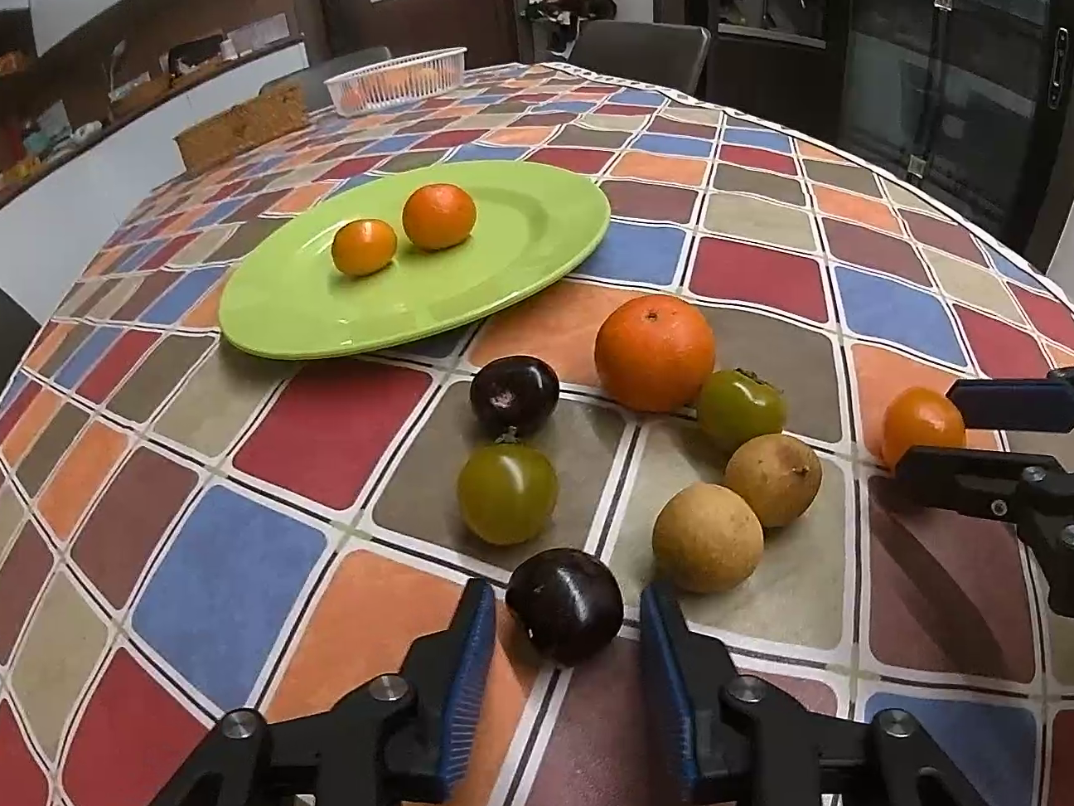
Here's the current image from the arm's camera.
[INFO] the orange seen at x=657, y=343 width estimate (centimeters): 4
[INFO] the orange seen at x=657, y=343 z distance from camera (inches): 6
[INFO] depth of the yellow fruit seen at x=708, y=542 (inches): 5
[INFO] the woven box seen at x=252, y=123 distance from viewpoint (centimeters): 62
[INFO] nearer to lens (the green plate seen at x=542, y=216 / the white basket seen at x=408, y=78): green plate
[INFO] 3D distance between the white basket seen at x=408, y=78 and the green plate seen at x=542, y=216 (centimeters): 66
